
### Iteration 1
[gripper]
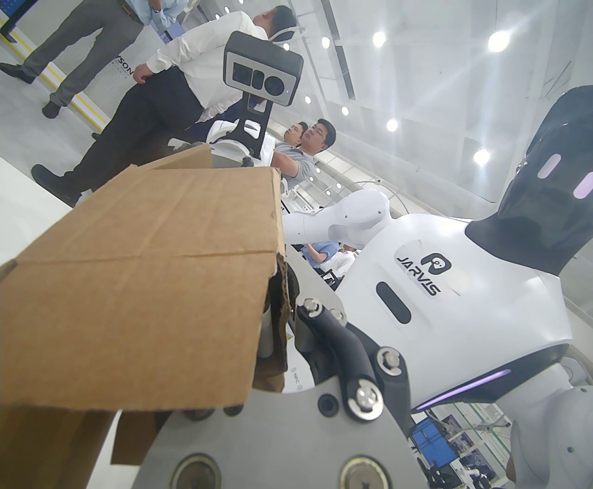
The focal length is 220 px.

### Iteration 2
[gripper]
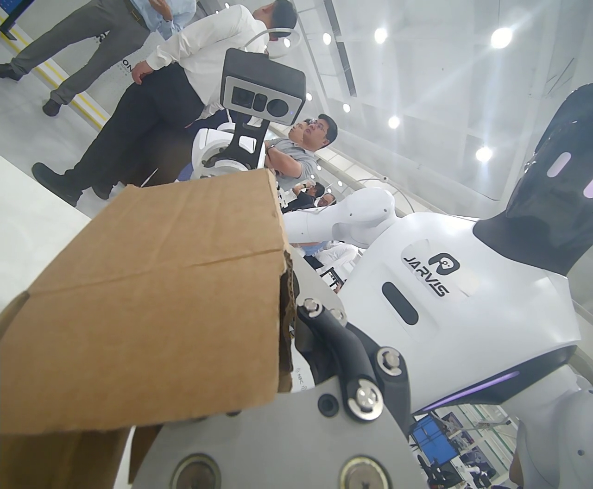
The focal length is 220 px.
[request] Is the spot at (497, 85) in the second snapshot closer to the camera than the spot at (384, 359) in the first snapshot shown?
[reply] No
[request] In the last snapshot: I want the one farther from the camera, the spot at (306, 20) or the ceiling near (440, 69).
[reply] spot at (306, 20)
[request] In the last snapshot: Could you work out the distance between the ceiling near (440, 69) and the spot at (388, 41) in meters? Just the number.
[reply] 1.06
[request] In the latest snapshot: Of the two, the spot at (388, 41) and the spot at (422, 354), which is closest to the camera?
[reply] spot at (422, 354)
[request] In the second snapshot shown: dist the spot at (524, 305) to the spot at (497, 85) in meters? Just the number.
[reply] 4.49
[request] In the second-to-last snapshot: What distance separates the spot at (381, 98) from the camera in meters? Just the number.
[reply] 4.43
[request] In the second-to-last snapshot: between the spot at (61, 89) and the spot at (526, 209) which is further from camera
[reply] spot at (61, 89)
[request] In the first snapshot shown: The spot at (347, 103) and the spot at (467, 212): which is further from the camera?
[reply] spot at (347, 103)
